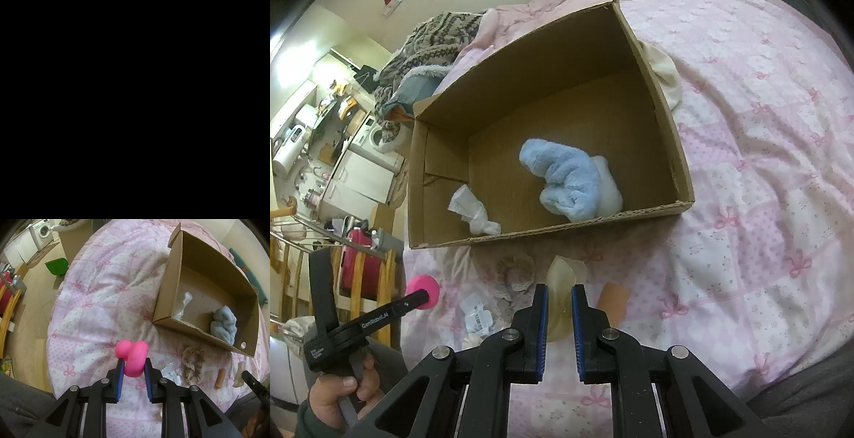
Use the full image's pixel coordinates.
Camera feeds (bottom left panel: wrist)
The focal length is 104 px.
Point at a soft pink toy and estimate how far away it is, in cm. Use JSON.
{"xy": [133, 357], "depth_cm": 10.6}
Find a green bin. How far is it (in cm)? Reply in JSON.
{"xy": [56, 266], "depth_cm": 59.8}
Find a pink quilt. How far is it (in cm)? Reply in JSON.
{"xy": [101, 303], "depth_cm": 18.4}
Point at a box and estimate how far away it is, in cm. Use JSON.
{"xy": [170, 286], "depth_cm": 13.0}
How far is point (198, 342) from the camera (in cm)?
19.4
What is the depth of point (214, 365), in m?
0.185
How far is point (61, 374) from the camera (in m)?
0.132
